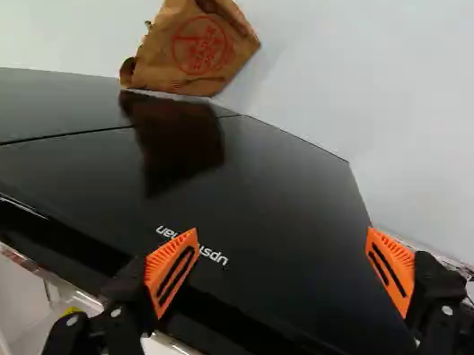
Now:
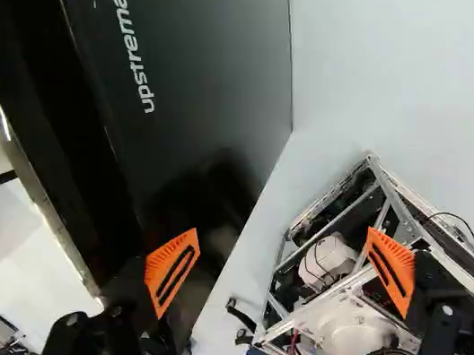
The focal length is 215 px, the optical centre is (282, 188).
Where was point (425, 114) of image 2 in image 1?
[391, 175]
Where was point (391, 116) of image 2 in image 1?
[363, 183]
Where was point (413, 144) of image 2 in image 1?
[392, 201]
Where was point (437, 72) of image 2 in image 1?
[388, 141]
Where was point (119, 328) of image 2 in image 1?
on the gripper
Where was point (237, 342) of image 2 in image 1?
out of view
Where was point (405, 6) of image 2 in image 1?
[341, 104]
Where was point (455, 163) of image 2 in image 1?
[440, 208]
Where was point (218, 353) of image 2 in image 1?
out of view
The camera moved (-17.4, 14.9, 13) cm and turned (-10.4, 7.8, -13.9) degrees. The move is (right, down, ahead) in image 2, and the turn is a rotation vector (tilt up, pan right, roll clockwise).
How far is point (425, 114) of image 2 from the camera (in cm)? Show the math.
In image 1: (391, 175)
Lens distortion: small
Corrected for the turn = (391, 175) rotated by (10.4, -7.8, 13.9) degrees = (363, 160)
Disparity in x = 363 − 425 = -62 px
Pixels from centre = 363 − 282 = 81 px
Depth = (focal length × move right − pixels from centre × move ahead) ÷ disparity = (215 × (-17.4) − 81 × 13) ÷ (-62) = (-3741 − 1053) ÷ (-62) = -4794 ÷ (-62) = 77.3 cm
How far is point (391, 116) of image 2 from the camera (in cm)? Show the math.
In image 1: (363, 183)
Lens distortion: small
Corrected for the turn = (363, 183) rotated by (10.4, -7.8, 13.9) degrees = (336, 161)
Disparity in x = 336 − 391 = -55 px
Pixels from centre = 336 − 282 = 54 px
Depth = (focal length × move right − pixels from centre × move ahead) ÷ disparity = (215 × (-17.4) − 54 × 13) ÷ (-55) = (-3741 − 702) ÷ (-55) = -4443 ÷ (-55) = 80.8 cm
